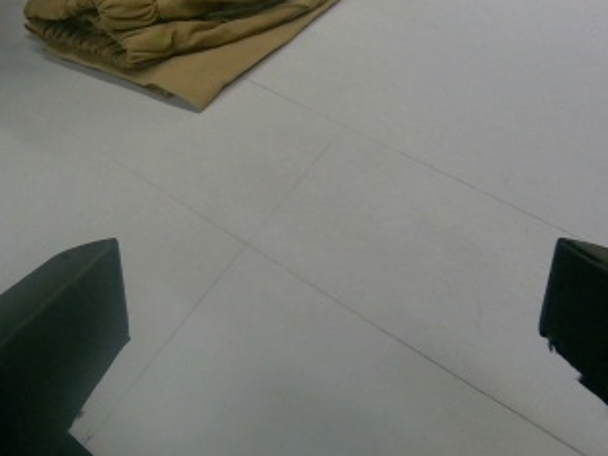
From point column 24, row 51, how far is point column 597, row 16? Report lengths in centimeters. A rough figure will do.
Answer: 39 cm
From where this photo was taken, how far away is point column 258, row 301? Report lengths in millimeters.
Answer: 196 mm
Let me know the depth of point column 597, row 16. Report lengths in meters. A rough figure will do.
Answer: 0.29 m
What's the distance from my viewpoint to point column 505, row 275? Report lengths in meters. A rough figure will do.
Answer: 0.20 m
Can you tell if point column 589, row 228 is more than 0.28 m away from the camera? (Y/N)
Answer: N
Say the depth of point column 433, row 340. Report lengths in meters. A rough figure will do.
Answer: 0.19 m
